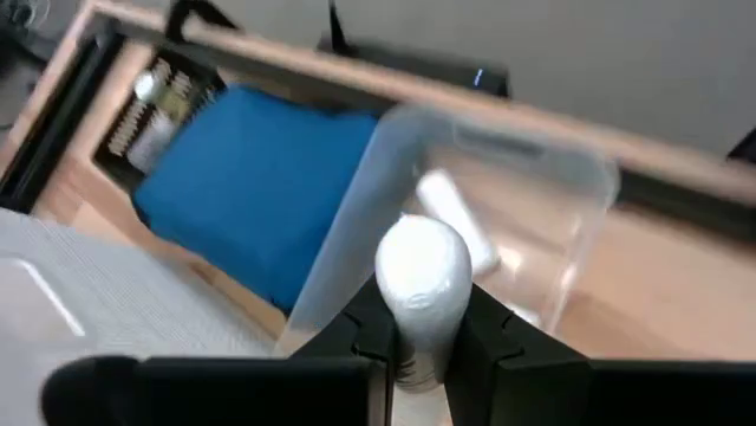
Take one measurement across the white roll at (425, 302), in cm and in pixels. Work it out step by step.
True size ≈ 1.6 cm
Endpoints: (386, 302), (468, 302)
Apparent size = 468 − 386 = 82 px
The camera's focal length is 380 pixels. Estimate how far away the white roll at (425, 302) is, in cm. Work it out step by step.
Depth = focal length × true size ÷ apparent size = 380 × 1.6 ÷ 82 = 7.4 cm
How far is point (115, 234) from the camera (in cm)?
45.9
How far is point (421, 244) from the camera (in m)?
0.077
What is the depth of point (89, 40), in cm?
57.9
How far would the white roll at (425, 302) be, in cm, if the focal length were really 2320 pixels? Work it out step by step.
Depth = focal length × true size ÷ apparent size = 2320 × 1.6 ÷ 82 = 45.3 cm
